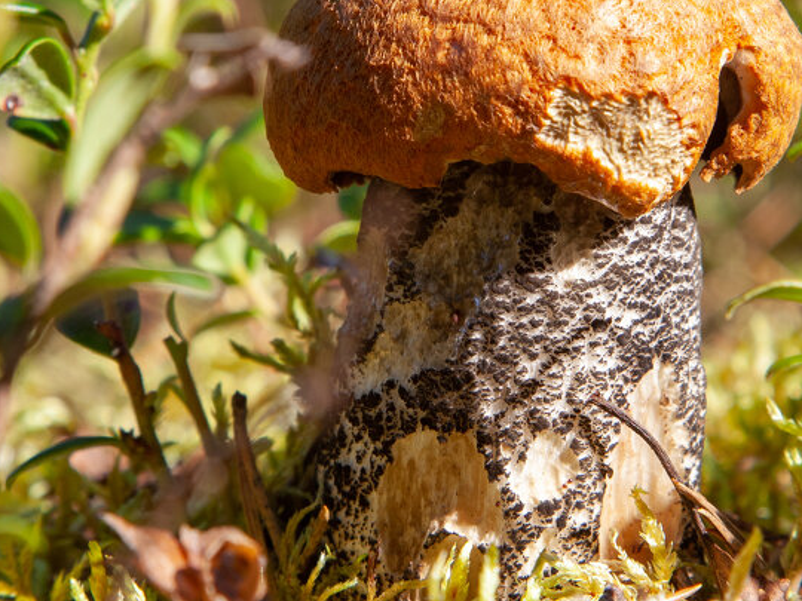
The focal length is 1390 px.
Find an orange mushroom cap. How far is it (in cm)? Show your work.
Position in the image: (536, 42)
Edge pixels: (285, 36), (799, 36)
Size in the image = 799 - 285 = 514 px
True size ≈ 6.1 cm
Depth = focal length * true size / size in the image = 1390 * 6.1 / 514 = 16.5 cm
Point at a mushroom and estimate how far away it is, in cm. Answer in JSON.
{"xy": [526, 202], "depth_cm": 17.8}
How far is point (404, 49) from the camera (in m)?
0.16
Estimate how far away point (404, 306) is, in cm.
18.5
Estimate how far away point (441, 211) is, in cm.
18.1
